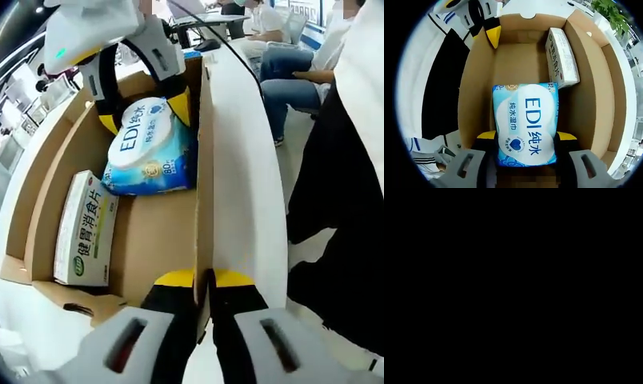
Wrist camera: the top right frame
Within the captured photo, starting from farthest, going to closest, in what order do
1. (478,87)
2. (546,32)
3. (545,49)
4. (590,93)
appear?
(545,49), (546,32), (478,87), (590,93)

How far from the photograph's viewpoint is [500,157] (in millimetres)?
87

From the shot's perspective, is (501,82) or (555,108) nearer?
(555,108)

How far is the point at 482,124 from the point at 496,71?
0.367ft

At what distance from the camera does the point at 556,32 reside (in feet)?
0.368

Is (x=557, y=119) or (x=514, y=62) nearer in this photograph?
(x=557, y=119)

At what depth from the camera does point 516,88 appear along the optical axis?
0.344 feet

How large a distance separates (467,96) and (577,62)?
0.161 m

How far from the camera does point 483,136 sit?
82 mm

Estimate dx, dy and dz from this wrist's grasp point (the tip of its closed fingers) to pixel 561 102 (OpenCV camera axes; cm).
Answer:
(6.3, -4.2, 2.1)

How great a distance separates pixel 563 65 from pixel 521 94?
7.1 centimetres

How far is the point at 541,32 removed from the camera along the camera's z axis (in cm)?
13.6

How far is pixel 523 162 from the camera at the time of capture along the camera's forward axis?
0.276 feet

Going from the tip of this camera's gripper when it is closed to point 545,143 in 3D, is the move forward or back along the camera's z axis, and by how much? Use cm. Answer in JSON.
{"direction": "back", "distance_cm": 3.8}

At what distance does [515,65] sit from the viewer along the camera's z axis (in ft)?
0.556

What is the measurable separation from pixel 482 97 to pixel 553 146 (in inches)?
5.13

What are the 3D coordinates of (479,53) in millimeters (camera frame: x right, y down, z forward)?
(-69, -68, 105)

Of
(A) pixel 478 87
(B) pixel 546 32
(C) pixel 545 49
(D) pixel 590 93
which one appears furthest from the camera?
(C) pixel 545 49

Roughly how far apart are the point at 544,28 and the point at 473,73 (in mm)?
156

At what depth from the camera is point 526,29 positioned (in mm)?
130

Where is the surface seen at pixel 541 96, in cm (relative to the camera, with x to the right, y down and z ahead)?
(2.2, 0.0, 10.1)

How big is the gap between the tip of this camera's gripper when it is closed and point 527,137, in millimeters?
37

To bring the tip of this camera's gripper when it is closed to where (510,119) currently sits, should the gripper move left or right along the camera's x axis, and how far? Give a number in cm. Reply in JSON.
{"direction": "left", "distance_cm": 2.7}

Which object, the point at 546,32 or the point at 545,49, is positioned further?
the point at 545,49

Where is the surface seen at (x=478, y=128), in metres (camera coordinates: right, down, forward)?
(-0.070, 0.049, 0.106)

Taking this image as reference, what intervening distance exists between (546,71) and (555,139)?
0.437ft

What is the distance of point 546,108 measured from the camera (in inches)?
3.89
